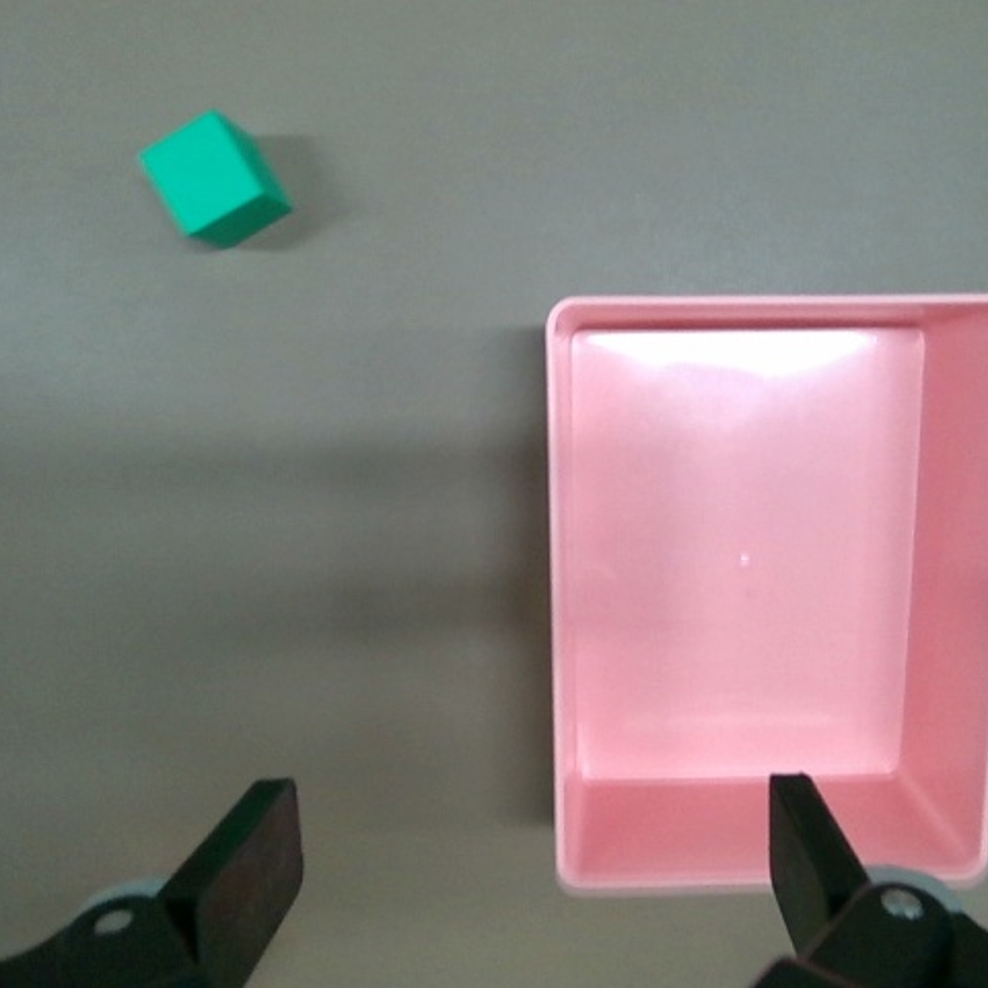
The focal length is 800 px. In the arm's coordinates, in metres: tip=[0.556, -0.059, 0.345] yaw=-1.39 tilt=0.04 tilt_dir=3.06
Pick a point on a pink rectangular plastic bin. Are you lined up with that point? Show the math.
Pink rectangular plastic bin: pixel (785, 472)
Spot straight below the gripper: (568, 521)
Error right in the picture ≈ 0.135 m
Error up in the picture ≈ 0.019 m
Picture right, in the arm's axes = (cos(yaw), sin(yaw)) = (cos(-1.39), sin(-1.39)) = (0.180, -0.984)
Picture up, in the arm's axes = (-sin(yaw), cos(yaw)) = (0.984, 0.180)
Move = error right · picture right + error up · picture up = 0.135 · (0.180, -0.984) + 0.019 · (0.984, 0.180) = (0.043, -0.129) m
New position = tip + move = (0.556, -0.059) + (0.043, -0.129) = (0.599, -0.188) m
Distance to move = √(0.043² + (-0.129)²) = 0.136 m
Lined up (within 0.02 m)? 0.136 ≥ 0.02, so no
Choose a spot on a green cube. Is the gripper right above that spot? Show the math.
Green cube: pixel (208, 173)
Spot straight below the gripper: (568, 521)
Error right in the picture ≈ -0.188 m
Error up in the picture ≈ 0.191 m
Picture right, in the arm's axes = (cos(yaw), sin(yaw)) = (cos(-1.39), sin(-1.39)) = (0.180, -0.984)
Picture up, in the arm's axes = (-sin(yaw), cos(yaw)) = (0.984, 0.180)
Move = error right · picture right + error up · picture up = -0.188 · (0.180, -0.984) + 0.191 · (0.984, 0.180) = (0.154, 0.219) m
New position = tip + move = (0.556, -0.059) + (0.154, 0.219) = (0.710, 0.160) m
Distance to move = √(0.154² + 0.219²) = 0.268 m
Lined up (within 0.02 m)? 0.268 ≥ 0.02, so no
